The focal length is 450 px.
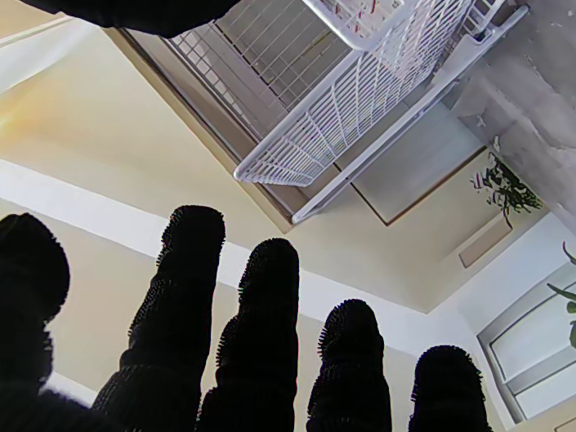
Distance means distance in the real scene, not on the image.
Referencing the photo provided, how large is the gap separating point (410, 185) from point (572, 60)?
0.270 m

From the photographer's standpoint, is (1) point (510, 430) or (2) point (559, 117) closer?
(2) point (559, 117)

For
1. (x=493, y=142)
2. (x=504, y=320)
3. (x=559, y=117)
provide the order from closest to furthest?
(x=559, y=117)
(x=493, y=142)
(x=504, y=320)

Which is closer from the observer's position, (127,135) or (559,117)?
(559,117)

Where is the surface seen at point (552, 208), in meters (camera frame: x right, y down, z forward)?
(0.262, -0.006, 0.479)

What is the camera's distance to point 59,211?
0.582 metres

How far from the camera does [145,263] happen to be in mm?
561

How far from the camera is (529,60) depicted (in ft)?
1.005

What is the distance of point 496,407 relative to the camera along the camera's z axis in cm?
54.2

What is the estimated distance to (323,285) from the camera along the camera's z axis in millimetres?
537

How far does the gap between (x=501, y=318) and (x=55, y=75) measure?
664mm

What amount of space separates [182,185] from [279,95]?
16.6 cm

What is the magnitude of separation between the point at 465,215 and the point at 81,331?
1.628 ft

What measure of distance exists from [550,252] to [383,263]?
0.624 feet

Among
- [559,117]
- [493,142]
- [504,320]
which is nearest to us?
[559,117]

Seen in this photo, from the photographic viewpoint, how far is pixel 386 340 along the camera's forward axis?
0.526 m

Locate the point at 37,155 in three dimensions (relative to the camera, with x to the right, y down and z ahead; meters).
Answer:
(-0.352, -0.085, 0.599)

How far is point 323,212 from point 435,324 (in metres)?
0.180

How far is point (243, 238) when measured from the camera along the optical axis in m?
0.553

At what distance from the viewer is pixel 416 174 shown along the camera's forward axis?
53.4 centimetres

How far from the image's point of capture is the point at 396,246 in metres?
0.532

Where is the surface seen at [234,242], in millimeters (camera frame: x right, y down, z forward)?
(-67, 34, 553)

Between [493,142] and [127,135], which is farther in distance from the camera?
[127,135]
